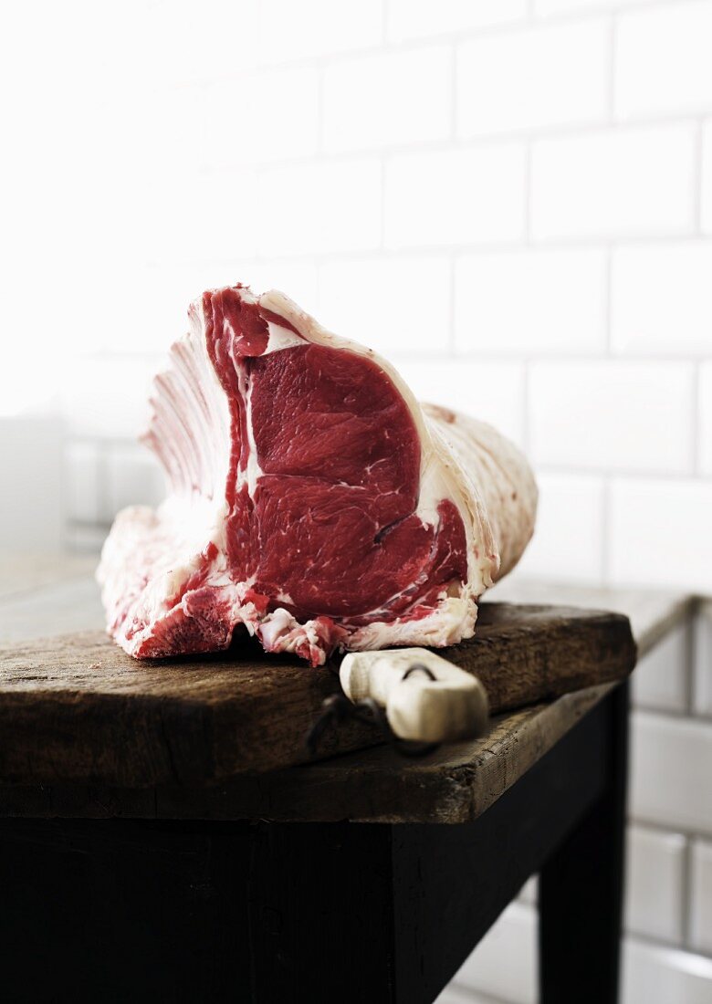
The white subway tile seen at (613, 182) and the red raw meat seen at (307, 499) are 68.1 cm apart.
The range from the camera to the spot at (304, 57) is 172.6 cm.
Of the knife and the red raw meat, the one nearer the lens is the knife.
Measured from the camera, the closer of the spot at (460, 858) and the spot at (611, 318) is the spot at (460, 858).
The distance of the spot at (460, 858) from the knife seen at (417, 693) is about 28.0 cm.
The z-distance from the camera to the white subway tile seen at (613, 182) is 152.5 cm.
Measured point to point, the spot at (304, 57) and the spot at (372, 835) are 105.1 cm apart.
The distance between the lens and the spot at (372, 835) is 95.3 cm.
